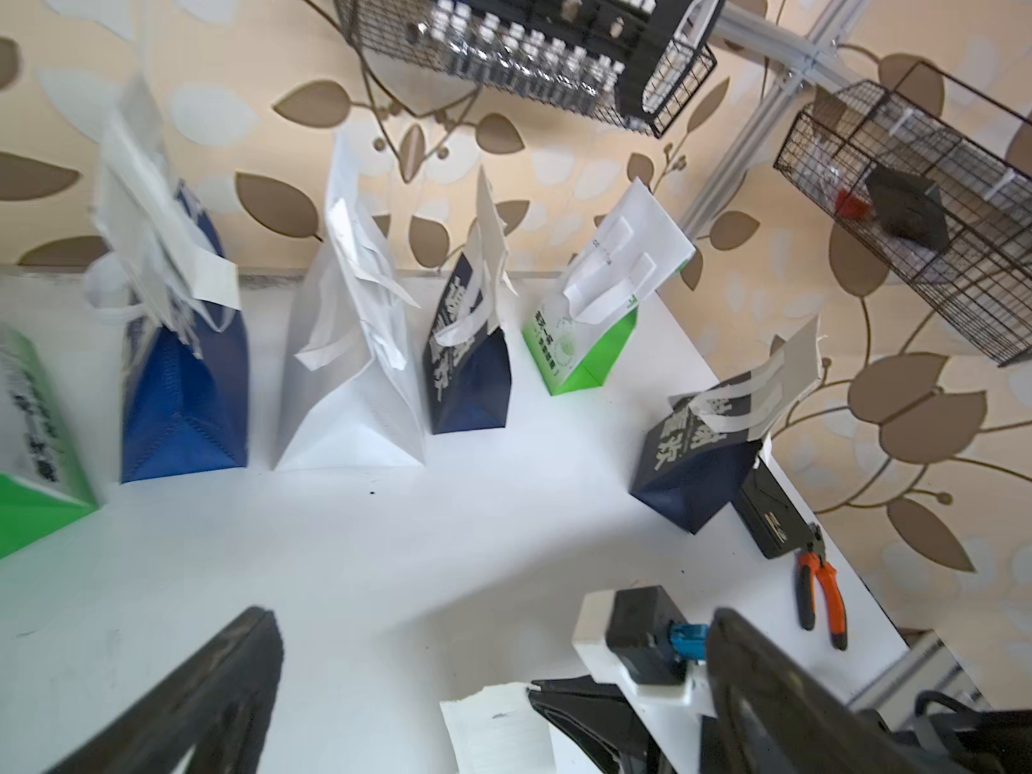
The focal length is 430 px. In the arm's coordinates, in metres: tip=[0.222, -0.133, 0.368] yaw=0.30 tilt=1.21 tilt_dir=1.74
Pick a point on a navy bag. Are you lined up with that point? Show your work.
Navy bag: pixel (186, 393)
Going straight down, the gripper lands at: (346, 748)
Error right in the image ≈ -0.183 m
Error up in the image ≈ 0.204 m
Image right, in the arm's axes = (cos(yaw), sin(yaw)) = (cos(0.30), sin(0.30)) = (0.955, 0.296)
Image up, in the arm's axes = (-sin(yaw), cos(yaw)) = (-0.296, 0.955)
Move = error right × image right + error up × image up = -0.183 × (0.955, 0.296) + 0.204 × (-0.296, 0.955) = (-0.235, 0.141) m
Target = tip + move = (0.222, -0.133) + (-0.235, 0.141) = (-0.013, 0.008) m
Distance to move = √((-0.235)² + 0.141²) = 0.274 m
Lined up (within 0.02 m)? 0.274 ≥ 0.02, so no
